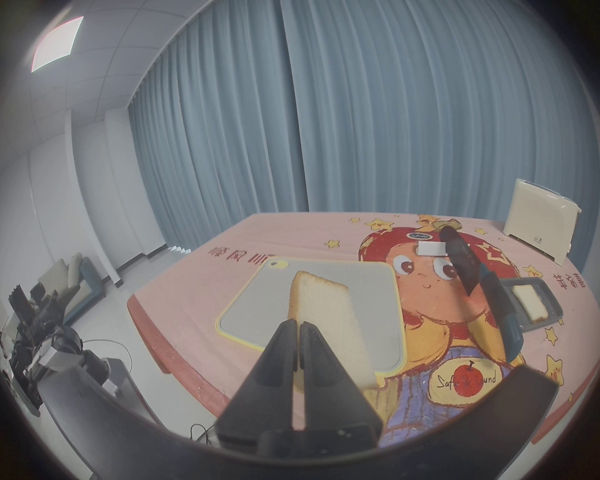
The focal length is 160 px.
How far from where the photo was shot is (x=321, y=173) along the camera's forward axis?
991 millimetres

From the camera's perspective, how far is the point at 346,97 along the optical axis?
730 millimetres

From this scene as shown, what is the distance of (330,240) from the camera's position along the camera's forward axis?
15.48 inches

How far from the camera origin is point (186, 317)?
0.743 feet

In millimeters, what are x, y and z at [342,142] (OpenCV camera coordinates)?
(244, -579, 850)

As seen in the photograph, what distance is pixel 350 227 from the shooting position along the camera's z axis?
44.5 centimetres

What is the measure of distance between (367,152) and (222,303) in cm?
98.4

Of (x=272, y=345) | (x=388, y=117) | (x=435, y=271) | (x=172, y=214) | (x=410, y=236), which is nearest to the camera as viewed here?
(x=272, y=345)

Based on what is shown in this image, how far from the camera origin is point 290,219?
0.576m

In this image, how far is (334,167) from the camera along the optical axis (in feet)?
3.073

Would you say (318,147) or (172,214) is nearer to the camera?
(318,147)

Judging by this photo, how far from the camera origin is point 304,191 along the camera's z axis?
1099 mm

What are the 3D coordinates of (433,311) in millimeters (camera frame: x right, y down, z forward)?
(182, 96, 172)

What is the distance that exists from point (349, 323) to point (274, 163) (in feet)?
3.828

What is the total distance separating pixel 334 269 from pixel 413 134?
0.900 metres

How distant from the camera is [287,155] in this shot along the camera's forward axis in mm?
981

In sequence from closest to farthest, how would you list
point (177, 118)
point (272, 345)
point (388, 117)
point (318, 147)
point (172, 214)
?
point (272, 345) → point (388, 117) → point (318, 147) → point (177, 118) → point (172, 214)

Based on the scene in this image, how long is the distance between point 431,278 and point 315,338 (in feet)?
0.852

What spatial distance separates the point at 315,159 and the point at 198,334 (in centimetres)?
102.1

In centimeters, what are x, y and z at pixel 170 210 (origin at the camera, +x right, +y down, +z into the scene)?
(-189.7, -43.9, 197.9)

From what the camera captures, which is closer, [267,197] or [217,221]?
[267,197]

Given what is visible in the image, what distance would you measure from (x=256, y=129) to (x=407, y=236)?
1.169 metres

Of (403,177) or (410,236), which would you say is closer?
(410,236)
